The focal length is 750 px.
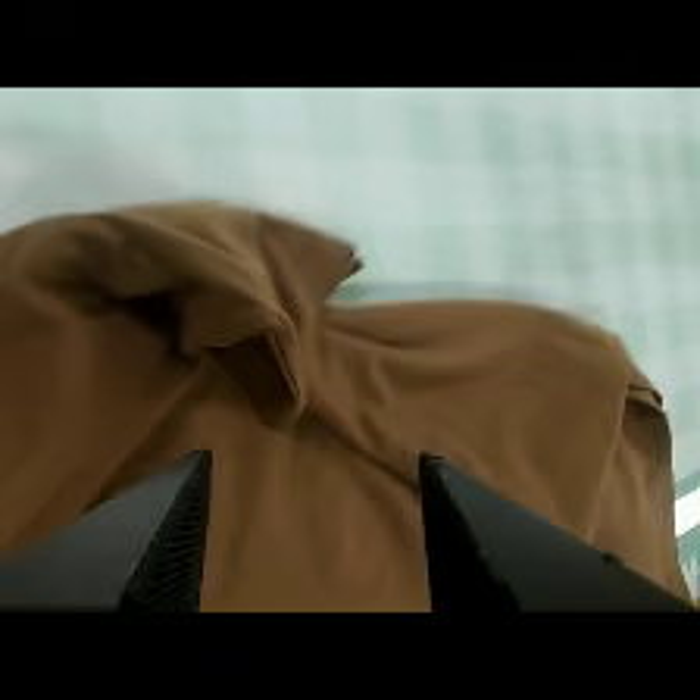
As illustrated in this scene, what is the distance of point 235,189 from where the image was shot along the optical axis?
1.193 feet

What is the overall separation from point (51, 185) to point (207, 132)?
0.274ft

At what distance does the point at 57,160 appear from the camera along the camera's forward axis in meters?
0.307

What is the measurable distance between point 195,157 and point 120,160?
0.125 ft

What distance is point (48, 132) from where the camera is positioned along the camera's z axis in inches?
12.03

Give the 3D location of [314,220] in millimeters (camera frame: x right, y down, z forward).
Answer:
(-6, -74, 391)

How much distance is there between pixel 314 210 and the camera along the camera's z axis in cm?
39.4

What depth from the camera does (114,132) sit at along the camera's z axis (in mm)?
324

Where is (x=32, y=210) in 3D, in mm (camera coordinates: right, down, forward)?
(-117, -60, 299)

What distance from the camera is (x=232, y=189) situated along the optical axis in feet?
1.188

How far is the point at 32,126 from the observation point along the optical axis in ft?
0.990

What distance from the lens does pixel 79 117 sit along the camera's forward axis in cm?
31.5

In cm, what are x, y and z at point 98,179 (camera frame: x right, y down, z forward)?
(-9.7, -7.7, 31.8)

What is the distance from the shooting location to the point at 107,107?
323mm
